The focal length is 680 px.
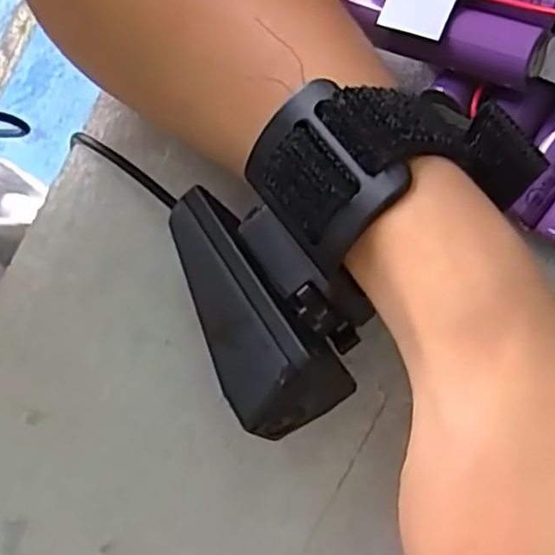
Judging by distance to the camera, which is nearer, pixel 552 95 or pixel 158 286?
pixel 552 95

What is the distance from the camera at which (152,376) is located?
22.0cm

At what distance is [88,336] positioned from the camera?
228 millimetres

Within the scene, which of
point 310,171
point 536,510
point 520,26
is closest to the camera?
point 536,510

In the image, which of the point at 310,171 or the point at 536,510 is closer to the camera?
the point at 536,510

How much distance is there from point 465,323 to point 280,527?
0.342 ft

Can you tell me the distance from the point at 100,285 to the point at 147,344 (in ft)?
0.087

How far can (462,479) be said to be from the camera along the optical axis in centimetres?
12.2

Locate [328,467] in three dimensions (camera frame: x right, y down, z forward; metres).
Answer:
(0.016, 0.058, 0.205)

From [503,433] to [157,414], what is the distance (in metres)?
0.126

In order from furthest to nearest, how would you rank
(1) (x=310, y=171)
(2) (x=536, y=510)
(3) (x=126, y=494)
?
1. (3) (x=126, y=494)
2. (1) (x=310, y=171)
3. (2) (x=536, y=510)

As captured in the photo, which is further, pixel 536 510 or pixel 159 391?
pixel 159 391

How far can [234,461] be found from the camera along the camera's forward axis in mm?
208

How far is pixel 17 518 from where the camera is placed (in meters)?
0.216

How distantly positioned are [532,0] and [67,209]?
6.39 inches

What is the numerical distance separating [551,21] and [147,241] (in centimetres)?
14.3

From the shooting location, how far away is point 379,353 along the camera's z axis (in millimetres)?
209

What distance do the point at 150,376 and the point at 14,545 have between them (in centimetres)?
6.2

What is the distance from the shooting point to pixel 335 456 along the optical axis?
0.675ft

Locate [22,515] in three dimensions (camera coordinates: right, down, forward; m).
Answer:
(-0.075, 0.072, 0.215)

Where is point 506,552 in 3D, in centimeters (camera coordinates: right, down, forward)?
(4.1, 5.0, 11.6)

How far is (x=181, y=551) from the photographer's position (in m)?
0.205

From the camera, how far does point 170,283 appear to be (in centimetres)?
23.1
